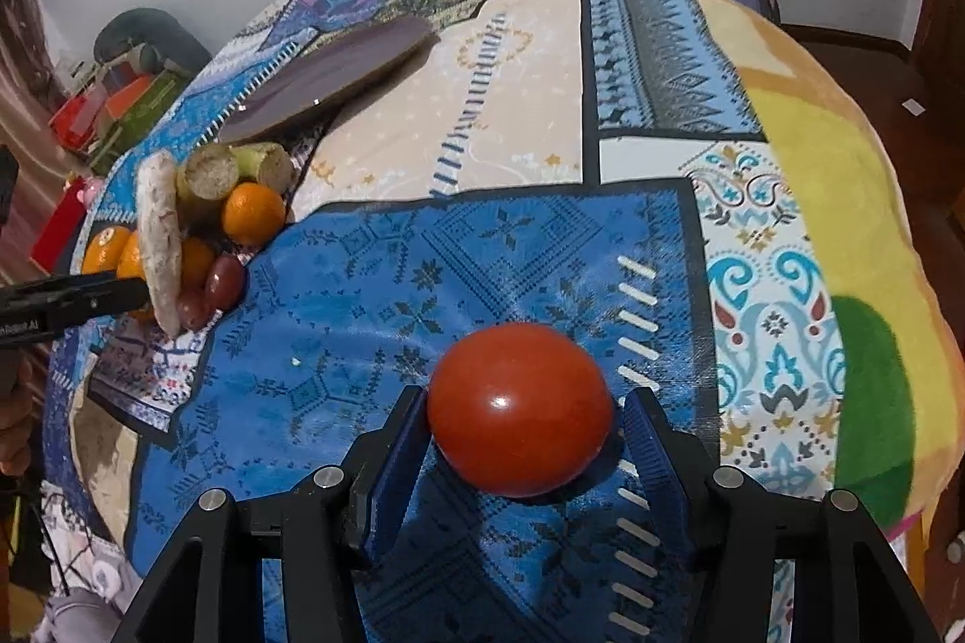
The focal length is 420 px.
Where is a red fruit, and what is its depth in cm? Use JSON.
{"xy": [520, 404], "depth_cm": 9.1}
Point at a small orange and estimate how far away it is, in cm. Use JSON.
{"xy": [255, 213], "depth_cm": 17.8}
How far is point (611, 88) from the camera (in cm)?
19.8
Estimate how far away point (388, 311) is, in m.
0.153
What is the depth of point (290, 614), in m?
0.040
